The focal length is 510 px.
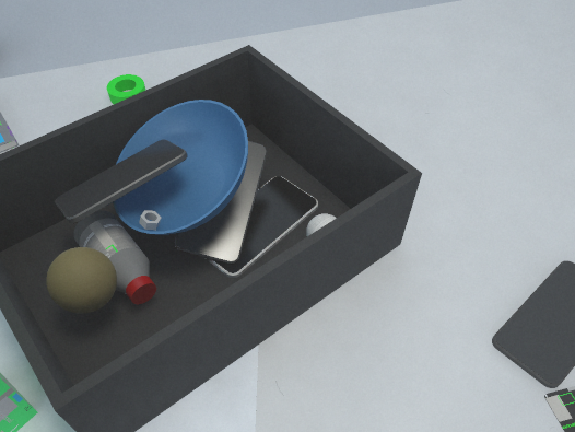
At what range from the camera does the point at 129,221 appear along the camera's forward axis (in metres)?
0.552

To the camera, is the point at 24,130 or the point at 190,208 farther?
the point at 24,130

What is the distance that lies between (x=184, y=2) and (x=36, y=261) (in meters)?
2.045

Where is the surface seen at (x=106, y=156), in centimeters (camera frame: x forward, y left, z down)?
(62.9, 22.1, -7.2)

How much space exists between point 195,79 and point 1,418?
1.411 feet

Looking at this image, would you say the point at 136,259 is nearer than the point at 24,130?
Yes

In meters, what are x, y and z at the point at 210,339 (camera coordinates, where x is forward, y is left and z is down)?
(0.458, 0.070, 0.112)

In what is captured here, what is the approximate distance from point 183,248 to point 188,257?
0.099 ft

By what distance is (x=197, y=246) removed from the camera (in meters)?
0.582

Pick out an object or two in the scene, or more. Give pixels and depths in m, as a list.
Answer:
- bowl (194, 177): 0.607 m
- ball (81, 280): 0.478 m
- phone (558, 323): 0.547 m

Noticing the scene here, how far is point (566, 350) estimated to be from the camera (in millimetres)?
526

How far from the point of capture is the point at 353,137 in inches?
22.89

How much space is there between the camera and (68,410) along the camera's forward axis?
379 millimetres

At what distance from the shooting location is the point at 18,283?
579mm

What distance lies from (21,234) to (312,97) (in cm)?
38.5

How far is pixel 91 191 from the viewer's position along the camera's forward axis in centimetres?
54.7

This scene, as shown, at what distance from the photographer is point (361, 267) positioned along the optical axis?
58.8 centimetres

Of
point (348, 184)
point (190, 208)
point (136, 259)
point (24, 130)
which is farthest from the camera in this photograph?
point (24, 130)
